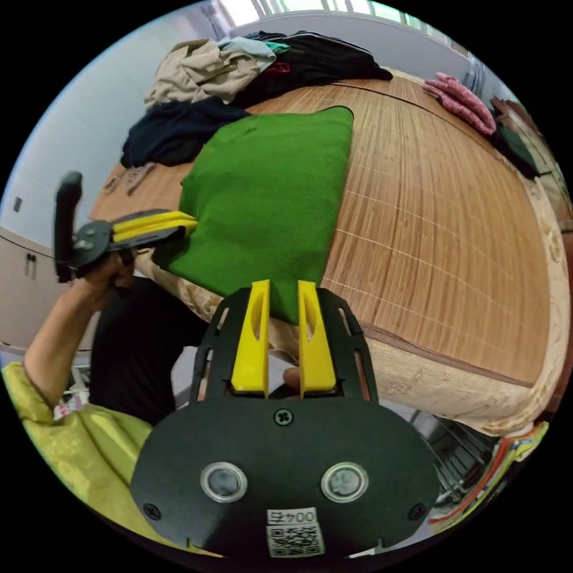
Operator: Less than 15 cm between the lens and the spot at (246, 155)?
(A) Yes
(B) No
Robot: (B) No
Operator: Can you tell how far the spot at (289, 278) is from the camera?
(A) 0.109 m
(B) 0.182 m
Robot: (B) 0.182 m
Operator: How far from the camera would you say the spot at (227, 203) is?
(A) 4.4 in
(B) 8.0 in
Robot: (B) 8.0 in
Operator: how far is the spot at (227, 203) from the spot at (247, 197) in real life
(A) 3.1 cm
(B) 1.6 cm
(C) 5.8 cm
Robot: (A) 3.1 cm
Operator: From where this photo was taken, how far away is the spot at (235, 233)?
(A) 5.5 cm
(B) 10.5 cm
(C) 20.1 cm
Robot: (C) 20.1 cm
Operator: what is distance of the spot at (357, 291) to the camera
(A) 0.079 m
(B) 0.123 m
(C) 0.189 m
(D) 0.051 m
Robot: (C) 0.189 m
